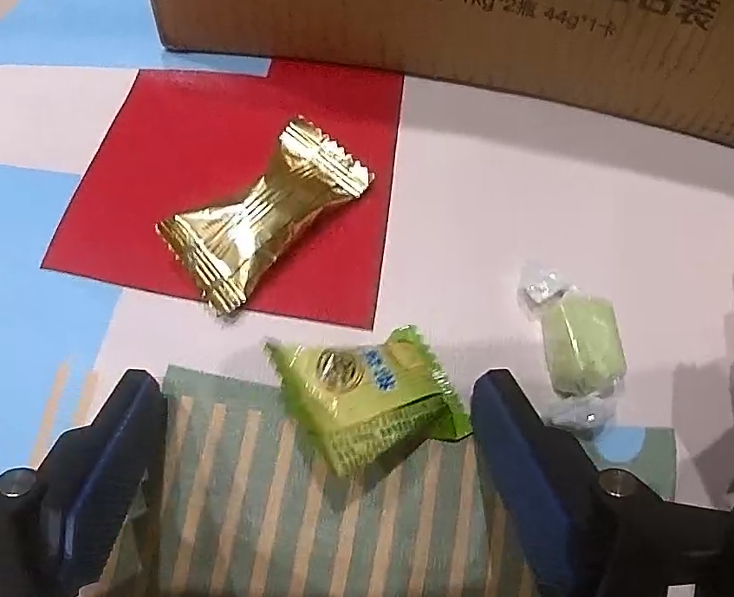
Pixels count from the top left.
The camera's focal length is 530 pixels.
Input: Depth order question: does the green snack packet at column 374, row 400 come after the gold wrapped candy at column 266, row 214 going away from the camera? Reply YES or NO.
Output: NO
Input: Next: point column 500, row 39 or the pale green candy at column 582, row 353, which is closer to the camera?
Output: pale green candy at column 582, row 353
Input: I'd like the distance from the camera to point column 527, row 330. In centimetres, please. Just the number.
Output: 13.6
Input: Please tell me the depth of point column 459, row 521 as seen from the camera. In centimetres, please. Just the number.
Output: 11.3
Input: Could you work out the distance between the pale green candy at column 582, row 353 and the green snack packet at column 374, row 400? In centimetres, please. Just the number.
Output: 5.6
Input: closer one? point column 446, row 458 / point column 185, row 80
Output: point column 446, row 458
Input: Distance between the gold wrapped candy at column 266, row 214 and point column 446, row 458 please
In centimetres, please. Just the number.
Output: 7.6
Input: depth from camera for point column 103, row 412
In centimetres, please. Just the number.
Output: 9.3
